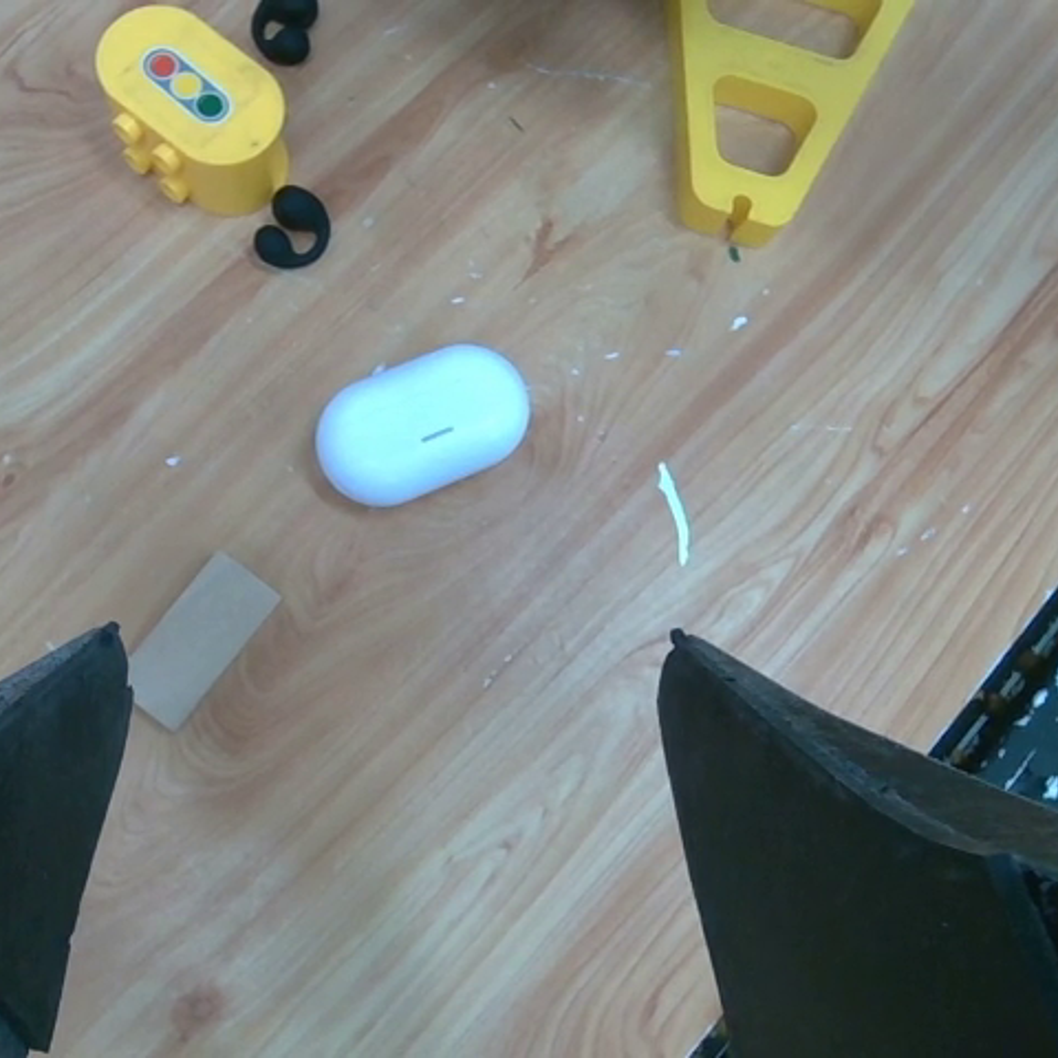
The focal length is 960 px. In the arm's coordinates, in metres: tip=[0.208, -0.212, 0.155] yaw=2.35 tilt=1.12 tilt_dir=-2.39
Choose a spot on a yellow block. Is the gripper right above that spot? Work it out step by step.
Yellow block: pixel (192, 109)
Spot straight below the gripper: (368, 703)
Offset right in the image ~ -0.056 m
Offset up in the image ~ 0.175 m
Image right, in the arm's axes = (cos(yaw), sin(yaw)) = (cos(2.35), sin(2.35)) = (-0.703, 0.711)
Image up, in the arm's axes = (-sin(yaw), cos(yaw)) = (-0.711, -0.703)
Move = offset right * image right + offset up * image up = -0.056 * (-0.703, 0.711) + 0.175 * (-0.711, -0.703) = (-0.085, -0.163) m
Target = tip + move = (0.208, -0.212) + (-0.085, -0.163) = (0.123, -0.375) m
Length of the move = sqrt((-0.085)**2 + (-0.163)**2) = 0.184 m
Lined up (within 0.02 m)? 0.184 >= 0.02, so no
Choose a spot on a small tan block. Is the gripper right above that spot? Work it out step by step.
Small tan block: pixel (201, 638)
Spot straight below the gripper: (368, 703)
Offset right in the image ~ -0.049 m
Offset up in the image ~ 0.017 m
Image right, in the arm's axes = (cos(yaw), sin(yaw)) = (cos(2.35), sin(2.35)) = (-0.703, 0.711)
Image up, in the arm's axes = (-sin(yaw), cos(yaw)) = (-0.711, -0.703)
Move = offset right * image right + offset up * image up = -0.049 * (-0.703, 0.711) + 0.017 * (-0.711, -0.703) = (0.022, -0.047) m
Target = tip + move = (0.208, -0.212) + (0.022, -0.047) = (0.230, -0.259) m
Length of the move = sqrt(0.022**2 + (-0.047)**2) = 0.052 m
Lined up (within 0.02 m)? 0.052 >= 0.02, so no
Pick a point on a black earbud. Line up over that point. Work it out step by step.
Black earbud: pixel (292, 225)
Spot straight below the gripper: (368, 703)
Offset right in the image ~ -0.027 m
Offset up in the image ~ 0.152 m
Image right, in the arm's axes = (cos(yaw), sin(yaw)) = (cos(2.35), sin(2.35)) = (-0.703, 0.711)
Image up, in the arm's axes = (-sin(yaw), cos(yaw)) = (-0.711, -0.703)
Move = offset right * image right + offset up * image up = -0.027 * (-0.703, 0.711) + 0.152 * (-0.711, -0.703) = (-0.089, -0.126) m
Target = tip + move = (0.208, -0.212) + (-0.089, -0.126) = (0.119, -0.338) m
Length of the move = sqrt((-0.089)**2 + (-0.126)**2) = 0.154 m
Already lined up (within 0.02 m)? 0.154 >= 0.02, so no
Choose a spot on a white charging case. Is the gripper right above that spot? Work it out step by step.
White charging case: pixel (426, 428)
Spot straight below the gripper: (368, 703)
Offset right in the image ~ 0.015 m
Offset up in the image ~ 0.079 m
Image right, in the arm's axes = (cos(yaw), sin(yaw)) = (cos(2.35), sin(2.35)) = (-0.703, 0.711)
Image up, in the arm's axes = (-sin(yaw), cos(yaw)) = (-0.711, -0.703)
Move = offset right * image right + offset up * image up = 0.015 * (-0.703, 0.711) + 0.079 * (-0.711, -0.703) = (-0.067, -0.045) m
Target = tip + move = (0.208, -0.212) + (-0.067, -0.045) = (0.141, -0.257) m
Length of the move = sqrt((-0.067)**2 + (-0.045)**2) = 0.081 m
Lined up (within 0.02 m)? 0.081 >= 0.02, so no
